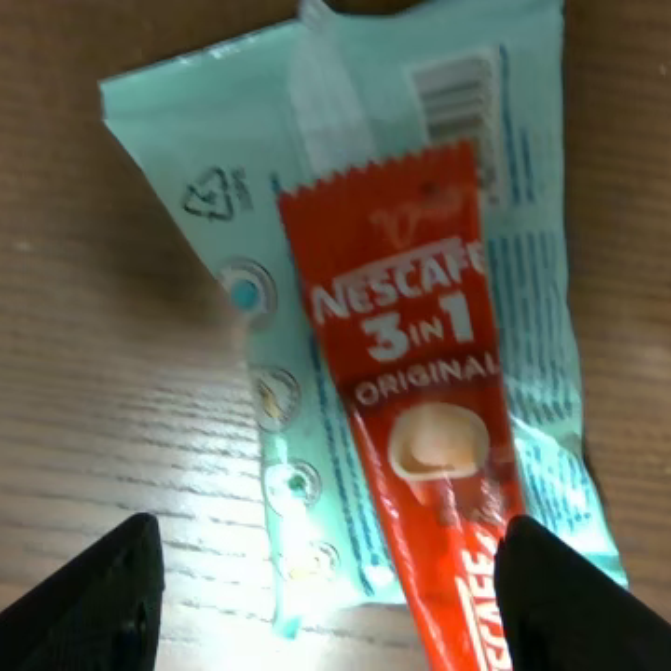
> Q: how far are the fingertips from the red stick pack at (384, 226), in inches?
2
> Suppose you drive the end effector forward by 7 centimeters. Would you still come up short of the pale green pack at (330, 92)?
no
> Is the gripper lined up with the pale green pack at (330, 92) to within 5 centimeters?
no
